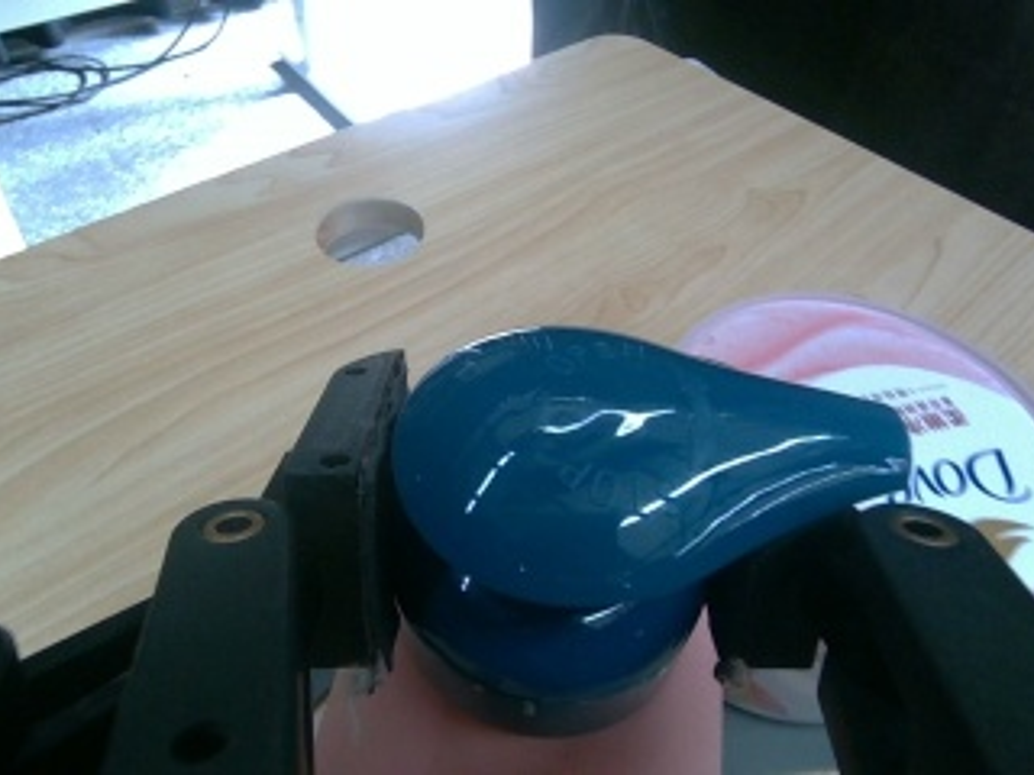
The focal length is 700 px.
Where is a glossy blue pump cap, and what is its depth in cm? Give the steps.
Pixel: (605, 460)
Opposite edges: (395, 466), (906, 466)
Apparent size = 906 − 395 = 511 px
Actual size ≈ 5.6 cm
Depth = focal length × actual size / apparent size = 700 × 5.6 / 511 = 7.7 cm
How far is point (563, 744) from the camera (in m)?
0.09
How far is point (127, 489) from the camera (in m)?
0.24
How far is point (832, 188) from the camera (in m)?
0.35
